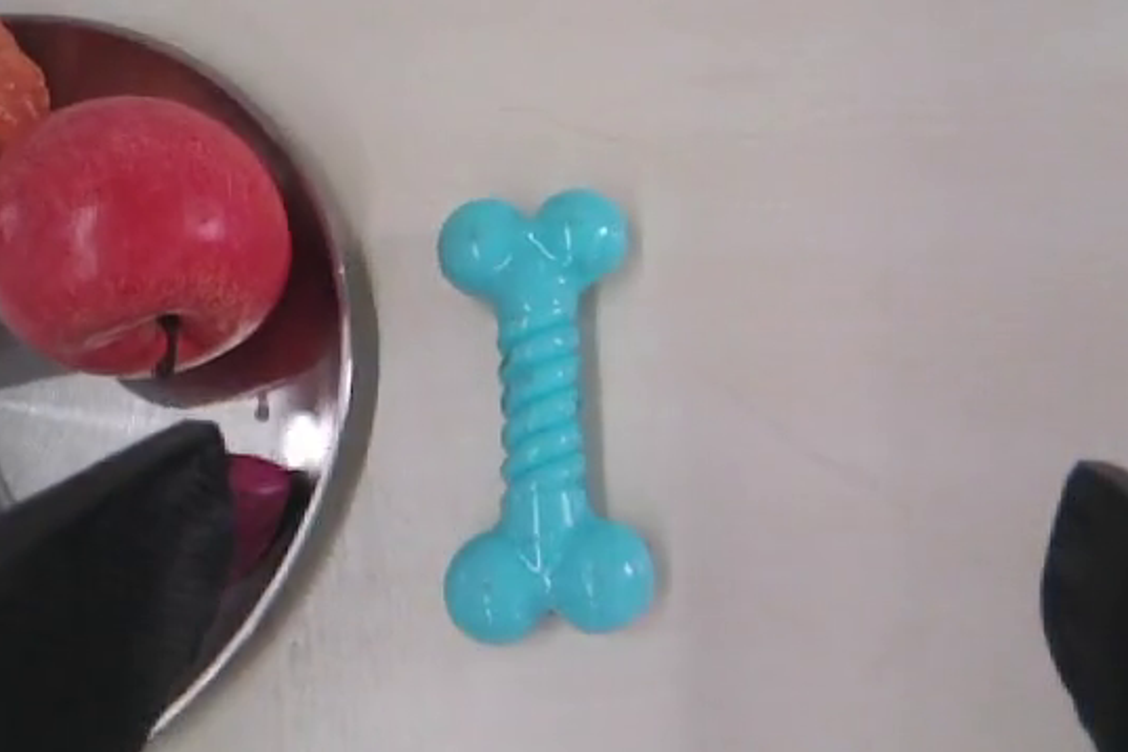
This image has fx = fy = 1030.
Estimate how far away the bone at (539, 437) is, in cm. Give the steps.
True size ≈ 12.0 cm
Edge pixels: (521, 211), (553, 613)
Size in pixels = √((553 - 521)² + (613 - 211)²) = 403 px
Depth = focal length × true size / size in pixels = 1030 × 12.0 / 403 = 30.7 cm
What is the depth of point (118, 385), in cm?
34.1
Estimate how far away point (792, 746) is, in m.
0.297
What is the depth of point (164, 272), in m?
0.284
